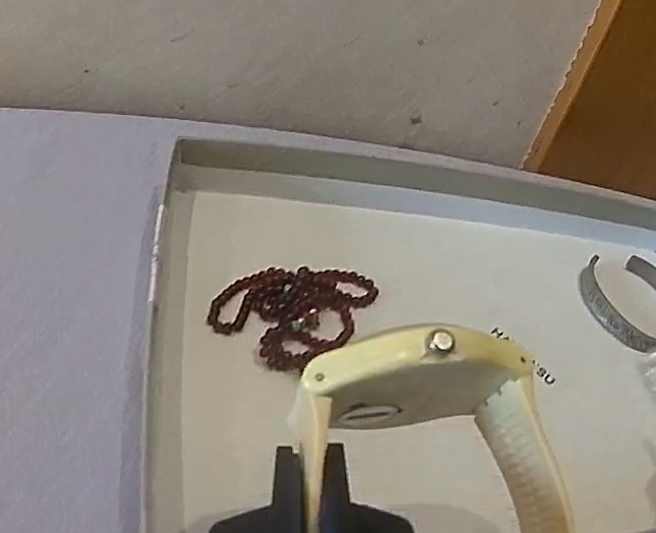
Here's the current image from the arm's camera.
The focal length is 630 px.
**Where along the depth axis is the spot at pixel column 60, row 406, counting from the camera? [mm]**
197 millimeters.

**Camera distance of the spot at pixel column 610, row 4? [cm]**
31.2 centimeters.

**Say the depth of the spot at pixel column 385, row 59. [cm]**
34.3 centimeters.

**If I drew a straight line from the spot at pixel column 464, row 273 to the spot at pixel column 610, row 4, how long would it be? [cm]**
18.4 centimeters.

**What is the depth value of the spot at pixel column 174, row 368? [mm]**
217 millimeters.

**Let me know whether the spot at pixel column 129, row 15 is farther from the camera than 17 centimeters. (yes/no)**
Yes.

